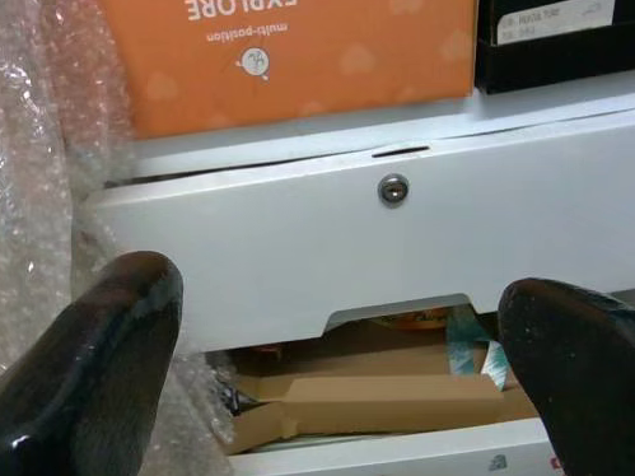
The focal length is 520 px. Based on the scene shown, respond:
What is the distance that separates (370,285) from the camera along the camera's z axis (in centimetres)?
37.9

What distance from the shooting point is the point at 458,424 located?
485 mm

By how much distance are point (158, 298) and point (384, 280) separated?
303 millimetres

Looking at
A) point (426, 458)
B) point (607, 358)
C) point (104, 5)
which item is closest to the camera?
point (607, 358)

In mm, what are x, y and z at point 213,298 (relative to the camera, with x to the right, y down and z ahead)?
(-76, 45, 377)

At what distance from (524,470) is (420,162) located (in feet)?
1.075

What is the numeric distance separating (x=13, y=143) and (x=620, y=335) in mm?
248

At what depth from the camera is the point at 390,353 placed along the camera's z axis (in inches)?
20.43

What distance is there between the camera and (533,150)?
0.333 meters

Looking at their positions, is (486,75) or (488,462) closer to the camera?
(486,75)

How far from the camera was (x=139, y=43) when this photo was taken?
30.5 centimetres

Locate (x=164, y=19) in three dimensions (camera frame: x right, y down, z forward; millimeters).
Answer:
(-87, -124, 299)

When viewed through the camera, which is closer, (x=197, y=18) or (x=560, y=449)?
(x=560, y=449)

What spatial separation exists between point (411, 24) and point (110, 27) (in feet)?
0.568

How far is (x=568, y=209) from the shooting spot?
14.05 inches

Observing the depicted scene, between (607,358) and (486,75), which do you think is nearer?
(607,358)

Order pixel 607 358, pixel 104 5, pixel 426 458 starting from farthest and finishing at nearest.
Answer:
pixel 426 458, pixel 104 5, pixel 607 358

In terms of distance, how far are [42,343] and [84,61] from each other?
0.270m

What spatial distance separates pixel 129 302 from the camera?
0.243ft

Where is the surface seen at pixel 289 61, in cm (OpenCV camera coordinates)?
(-1.7, -10.5, 31.2)

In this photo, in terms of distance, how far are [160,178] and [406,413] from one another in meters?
0.307

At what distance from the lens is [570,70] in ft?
1.032

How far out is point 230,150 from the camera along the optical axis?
35.0 centimetres
